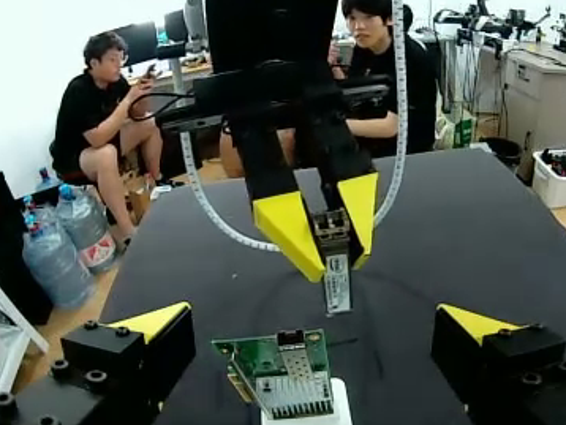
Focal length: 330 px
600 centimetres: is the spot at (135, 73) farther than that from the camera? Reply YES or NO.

NO

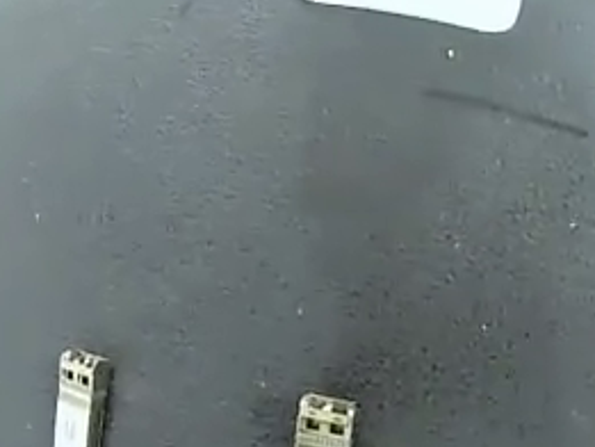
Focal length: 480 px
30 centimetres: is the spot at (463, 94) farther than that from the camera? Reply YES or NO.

NO

